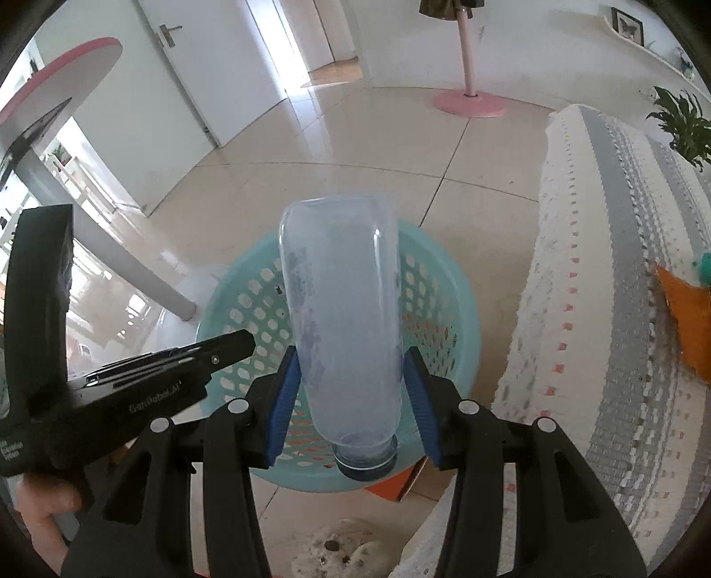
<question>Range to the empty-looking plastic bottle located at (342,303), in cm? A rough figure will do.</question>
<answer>The camera is 10 cm from the empty-looking plastic bottle located at (342,303).</answer>
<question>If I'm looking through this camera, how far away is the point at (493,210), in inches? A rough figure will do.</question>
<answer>Depth: 26 in.</answer>
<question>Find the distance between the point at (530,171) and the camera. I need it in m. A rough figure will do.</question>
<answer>It's 0.72 m away.</answer>
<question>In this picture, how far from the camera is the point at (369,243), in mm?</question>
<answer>Looks like 96 mm.</answer>
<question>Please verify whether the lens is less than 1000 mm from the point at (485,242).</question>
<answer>Yep.</answer>
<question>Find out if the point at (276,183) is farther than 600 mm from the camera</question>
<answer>Yep.</answer>
